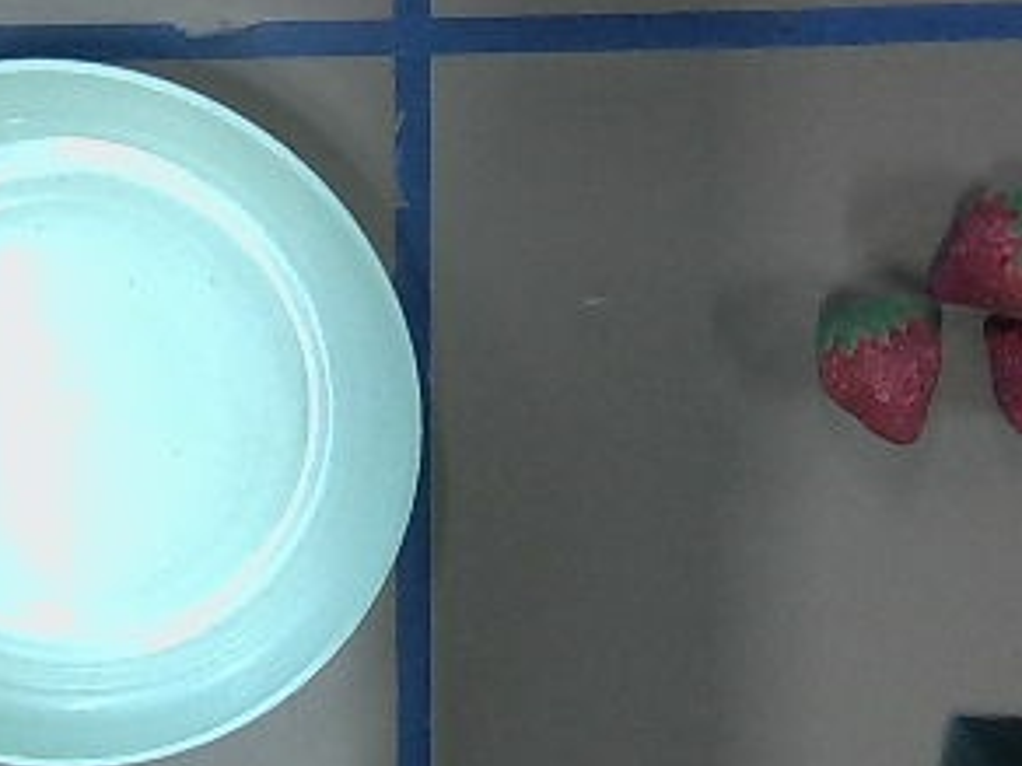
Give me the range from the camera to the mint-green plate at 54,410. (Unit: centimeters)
45.9 centimeters

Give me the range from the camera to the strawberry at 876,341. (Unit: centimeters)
43.3 centimeters

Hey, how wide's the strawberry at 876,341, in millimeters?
30 millimeters

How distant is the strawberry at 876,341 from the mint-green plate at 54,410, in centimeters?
22.4 centimeters

